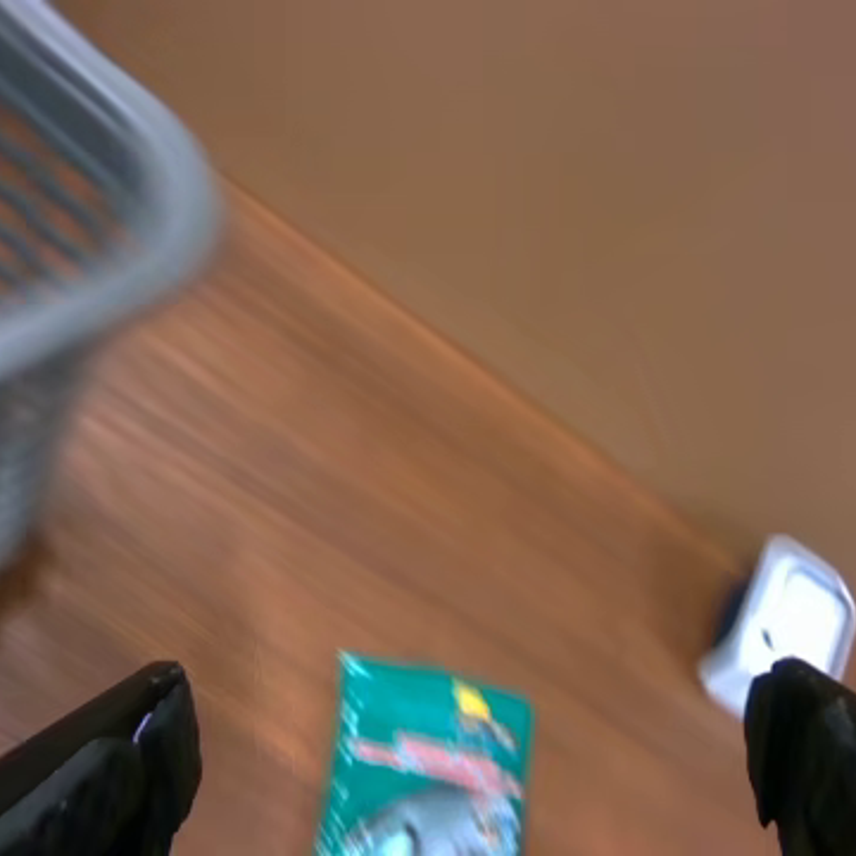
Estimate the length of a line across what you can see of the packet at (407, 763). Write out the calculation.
Physical size ≈ 12.7 cm
Opposite edges: (333, 754), (524, 779)
Size in pixels = √((524 − 333)² + (779 − 754)²) = 193 px
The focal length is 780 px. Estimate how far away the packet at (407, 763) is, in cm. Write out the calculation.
Distance from the camera = focal length × physical size / size in pixels = 780 × 12.7 / 193 = 51.3 cm
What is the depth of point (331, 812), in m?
0.445
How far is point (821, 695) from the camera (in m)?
0.083
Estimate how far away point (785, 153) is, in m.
0.502
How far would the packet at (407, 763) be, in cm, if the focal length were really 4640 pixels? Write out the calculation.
Distance from the camera = focal length × physical size / size in pixels = 4640 × 12.7 / 193 = 305.3 cm
